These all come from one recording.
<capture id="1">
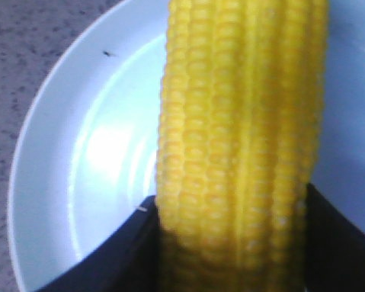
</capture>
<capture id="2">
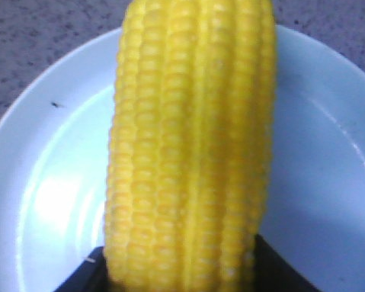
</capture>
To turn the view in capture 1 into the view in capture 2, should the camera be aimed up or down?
up
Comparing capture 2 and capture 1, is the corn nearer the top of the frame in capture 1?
yes
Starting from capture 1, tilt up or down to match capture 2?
up
